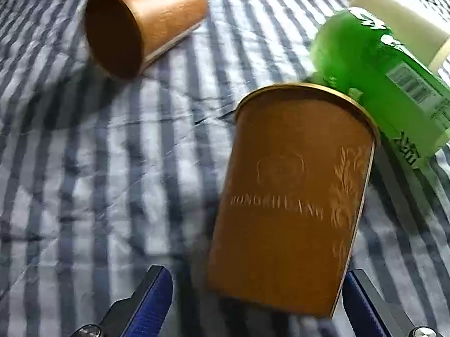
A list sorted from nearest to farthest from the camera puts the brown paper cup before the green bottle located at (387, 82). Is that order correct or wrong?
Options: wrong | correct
correct
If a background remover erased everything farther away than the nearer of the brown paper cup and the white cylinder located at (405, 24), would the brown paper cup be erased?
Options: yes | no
no
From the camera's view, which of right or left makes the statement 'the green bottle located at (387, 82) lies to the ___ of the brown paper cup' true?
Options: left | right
right
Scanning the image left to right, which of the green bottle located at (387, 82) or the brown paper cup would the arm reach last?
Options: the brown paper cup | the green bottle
the green bottle
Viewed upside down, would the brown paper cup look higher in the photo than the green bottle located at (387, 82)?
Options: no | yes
yes
